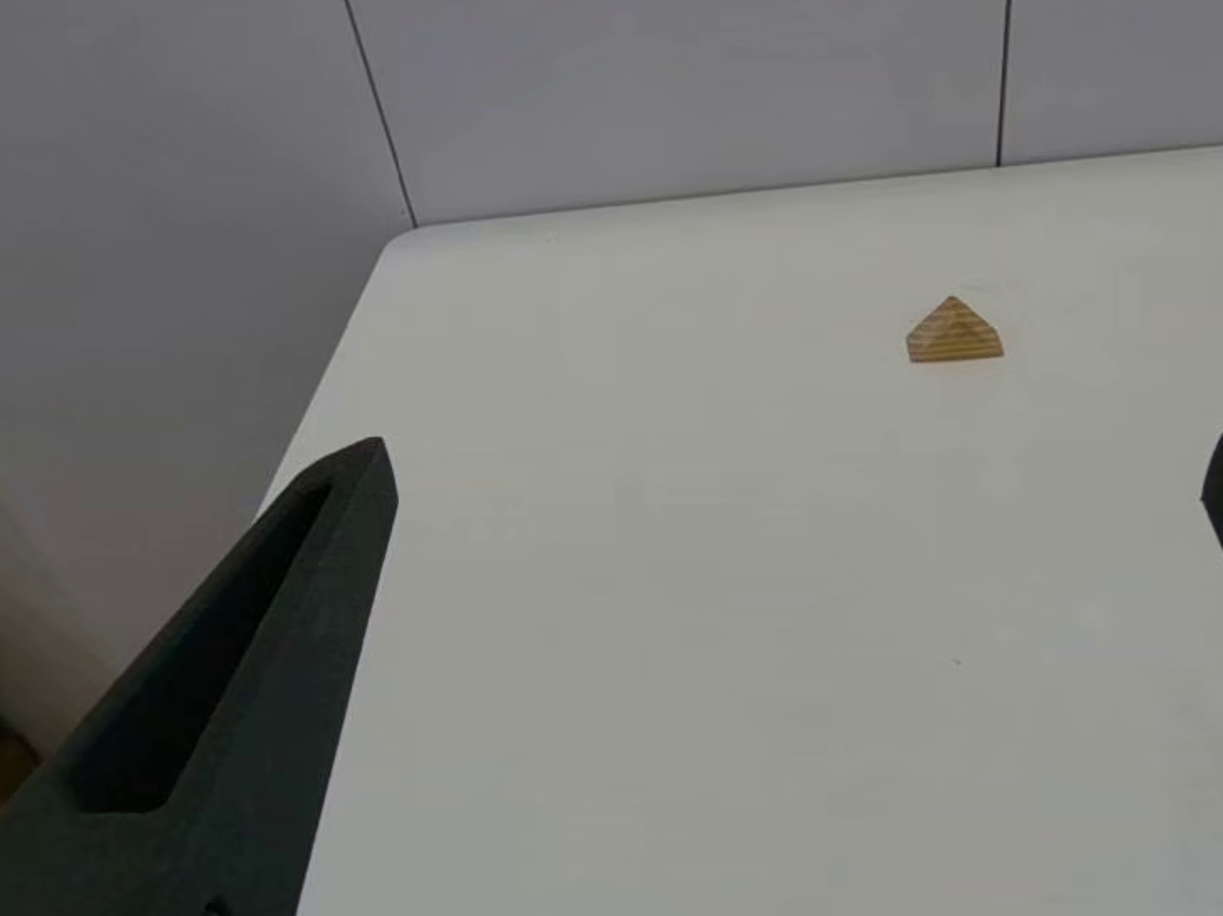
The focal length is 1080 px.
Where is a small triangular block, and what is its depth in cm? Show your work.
Location: (955, 335)
Endpoints: (911, 332), (991, 325)
Size in pixels = √((991 - 911)² + (332 - 325)²) = 80 px
True size ≈ 4.1 cm
Depth = focal length · true size / size in pixels = 1080 · 4.1 / 80 = 55.4 cm
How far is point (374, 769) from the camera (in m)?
0.392
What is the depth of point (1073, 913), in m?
0.328
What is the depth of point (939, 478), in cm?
48.6
